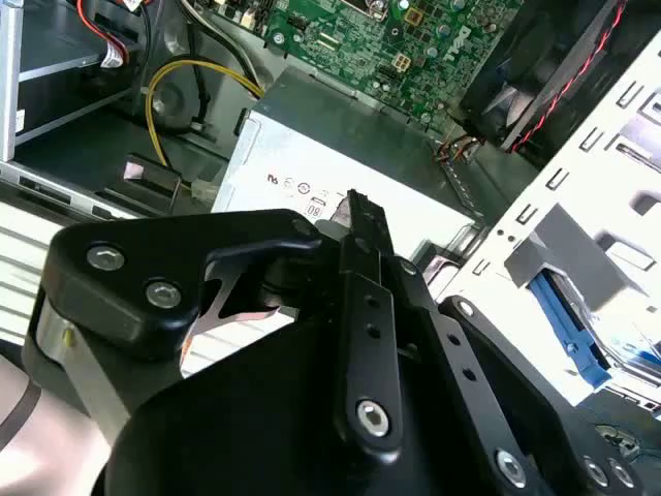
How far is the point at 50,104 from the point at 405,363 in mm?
256

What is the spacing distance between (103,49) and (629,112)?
11.92 inches

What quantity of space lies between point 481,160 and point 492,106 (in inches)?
2.17

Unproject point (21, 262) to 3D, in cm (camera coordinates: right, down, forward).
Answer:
(-18.3, 1.1, 24.0)

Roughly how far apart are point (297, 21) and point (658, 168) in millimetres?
324

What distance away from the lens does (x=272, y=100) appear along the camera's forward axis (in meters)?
0.227

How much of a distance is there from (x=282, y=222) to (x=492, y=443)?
7.5 centimetres

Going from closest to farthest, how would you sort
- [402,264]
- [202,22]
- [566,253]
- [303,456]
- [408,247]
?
[303,456], [402,264], [408,247], [202,22], [566,253]

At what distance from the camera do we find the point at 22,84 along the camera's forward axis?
0.206 m

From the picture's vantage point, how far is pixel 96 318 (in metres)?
0.072

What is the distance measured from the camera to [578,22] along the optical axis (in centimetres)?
18.8

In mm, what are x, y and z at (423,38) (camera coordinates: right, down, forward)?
(71, -153, 303)

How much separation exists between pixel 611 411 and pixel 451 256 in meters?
2.054

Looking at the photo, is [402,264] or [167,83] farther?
[167,83]

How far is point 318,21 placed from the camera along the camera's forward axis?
11.83 inches

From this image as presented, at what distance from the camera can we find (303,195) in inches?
8.73

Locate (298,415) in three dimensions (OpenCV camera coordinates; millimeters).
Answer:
(-5, 29, 69)

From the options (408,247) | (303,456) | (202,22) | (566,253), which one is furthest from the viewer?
(566,253)

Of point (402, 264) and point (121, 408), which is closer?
point (121, 408)

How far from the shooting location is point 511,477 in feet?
0.203

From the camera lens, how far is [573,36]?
18.8 centimetres

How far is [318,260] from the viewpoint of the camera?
0.383ft

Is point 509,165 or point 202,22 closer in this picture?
point 509,165
